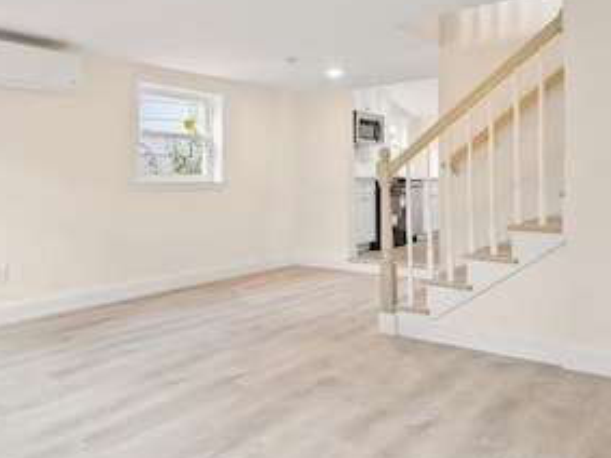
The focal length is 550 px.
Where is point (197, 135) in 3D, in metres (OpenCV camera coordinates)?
(-1.16, -0.99, 5.59)

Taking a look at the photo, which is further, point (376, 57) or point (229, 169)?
point (229, 169)

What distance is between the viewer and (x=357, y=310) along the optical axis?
15.1ft

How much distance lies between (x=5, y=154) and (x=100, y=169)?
2.89ft

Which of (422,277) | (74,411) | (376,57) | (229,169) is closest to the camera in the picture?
(74,411)

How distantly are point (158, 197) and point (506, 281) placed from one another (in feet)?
9.87

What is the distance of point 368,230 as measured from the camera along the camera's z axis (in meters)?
7.47

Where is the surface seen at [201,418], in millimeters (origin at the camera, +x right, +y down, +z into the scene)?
(-474, 812, 2416)

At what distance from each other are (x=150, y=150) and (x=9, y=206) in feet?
5.40

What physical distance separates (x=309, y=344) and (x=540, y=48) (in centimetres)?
219

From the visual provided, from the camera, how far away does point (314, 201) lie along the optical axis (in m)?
6.83

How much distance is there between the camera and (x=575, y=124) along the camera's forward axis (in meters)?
3.24

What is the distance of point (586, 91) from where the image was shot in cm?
320

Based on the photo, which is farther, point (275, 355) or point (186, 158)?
point (186, 158)

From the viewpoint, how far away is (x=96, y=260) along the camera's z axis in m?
4.44

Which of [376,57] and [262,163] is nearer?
[376,57]

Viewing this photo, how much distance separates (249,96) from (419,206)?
3520mm

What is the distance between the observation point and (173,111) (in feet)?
17.6

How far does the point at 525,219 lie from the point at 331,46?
6.16ft

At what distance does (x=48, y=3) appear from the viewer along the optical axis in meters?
3.00

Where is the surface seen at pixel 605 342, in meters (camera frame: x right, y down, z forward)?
(1.47, 0.56, 3.26)

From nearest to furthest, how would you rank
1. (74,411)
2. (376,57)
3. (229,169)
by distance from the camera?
(74,411) → (376,57) → (229,169)

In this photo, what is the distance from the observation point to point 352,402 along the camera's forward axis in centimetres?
271
